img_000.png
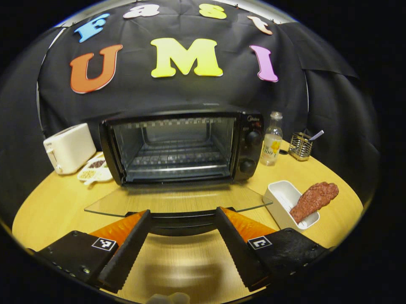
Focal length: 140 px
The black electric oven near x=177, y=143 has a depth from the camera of 422 millimeters.
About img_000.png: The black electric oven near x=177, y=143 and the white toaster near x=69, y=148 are 375 millimeters apart.
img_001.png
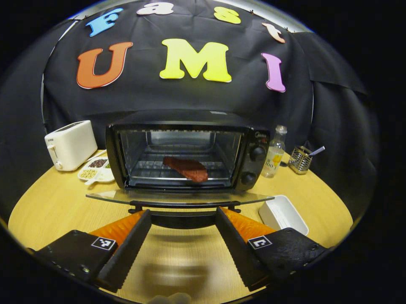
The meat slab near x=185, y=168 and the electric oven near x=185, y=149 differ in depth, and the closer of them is the meat slab.
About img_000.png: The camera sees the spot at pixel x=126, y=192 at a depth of 263 millimeters.
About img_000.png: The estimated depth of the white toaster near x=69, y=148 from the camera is 275 millimeters.
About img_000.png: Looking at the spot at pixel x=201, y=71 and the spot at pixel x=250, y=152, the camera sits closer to the spot at pixel x=250, y=152.
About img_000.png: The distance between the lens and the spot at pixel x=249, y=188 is 296 millimeters.
